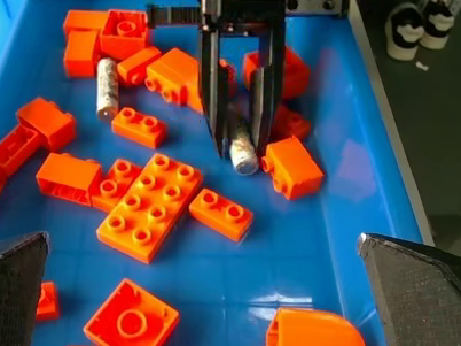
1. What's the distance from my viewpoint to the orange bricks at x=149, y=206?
The camera is 22.6 cm from the orange bricks at x=149, y=206.
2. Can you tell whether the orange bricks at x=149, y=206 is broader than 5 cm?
no
